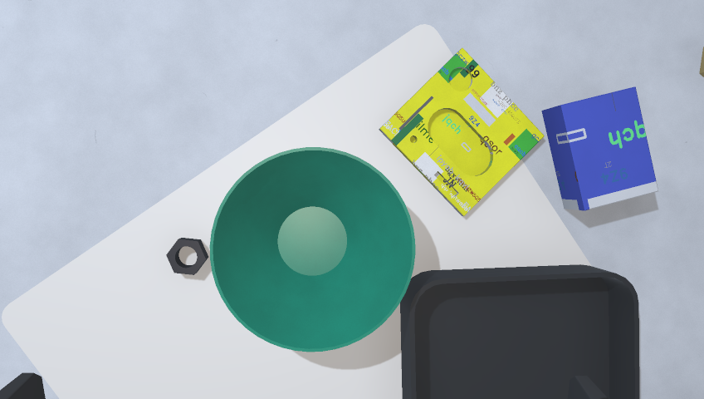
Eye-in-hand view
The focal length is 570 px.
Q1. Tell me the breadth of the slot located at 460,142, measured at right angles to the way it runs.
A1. About 1.2 inches.

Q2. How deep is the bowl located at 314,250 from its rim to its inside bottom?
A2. About 2.3 inches.

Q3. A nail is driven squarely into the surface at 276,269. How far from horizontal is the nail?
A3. About 37 deg.

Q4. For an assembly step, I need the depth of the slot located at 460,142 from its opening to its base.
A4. About 0.3 inches.

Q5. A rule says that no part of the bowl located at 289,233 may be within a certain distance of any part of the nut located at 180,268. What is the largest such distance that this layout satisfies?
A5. About 1.4 inches.

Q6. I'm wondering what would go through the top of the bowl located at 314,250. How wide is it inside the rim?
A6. About 5.3 inches.

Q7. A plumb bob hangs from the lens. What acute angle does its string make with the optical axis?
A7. About 5 deg.

